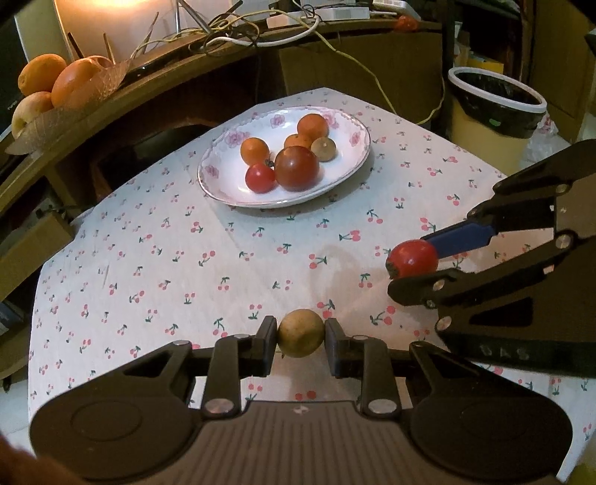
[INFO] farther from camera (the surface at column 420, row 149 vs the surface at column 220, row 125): the surface at column 220, row 125
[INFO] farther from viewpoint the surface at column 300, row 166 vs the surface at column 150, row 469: the surface at column 300, row 166
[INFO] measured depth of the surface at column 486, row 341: 7.3cm
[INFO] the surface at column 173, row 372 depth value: 7.0cm
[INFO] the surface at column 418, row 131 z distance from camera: 30.0cm
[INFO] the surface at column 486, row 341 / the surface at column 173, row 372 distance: 9.8cm
